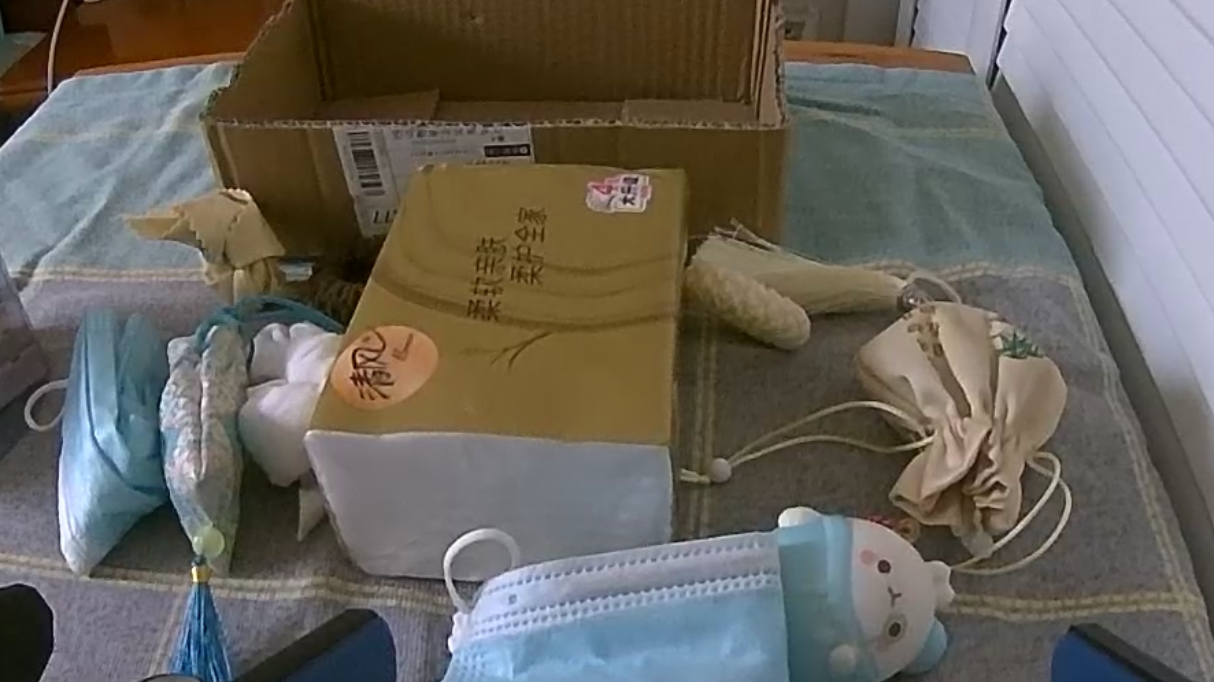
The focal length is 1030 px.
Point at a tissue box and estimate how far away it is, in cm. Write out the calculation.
Location: (499, 381)
Edges: (334, 362), (674, 379)
Size in pixels = sqrt((674 - 334)^2 + (379 - 362)^2) = 340 px
Physical size ≈ 9.4 cm
Distance = focal length * physical size / size in pixels = 1030 * 9.4 / 340 = 28.5 cm
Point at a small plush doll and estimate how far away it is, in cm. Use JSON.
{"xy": [865, 597], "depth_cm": 24.2}
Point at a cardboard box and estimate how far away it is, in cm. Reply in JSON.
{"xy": [369, 78], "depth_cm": 47.7}
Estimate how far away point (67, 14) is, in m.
0.770
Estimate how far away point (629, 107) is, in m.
0.480
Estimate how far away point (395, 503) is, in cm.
26.6
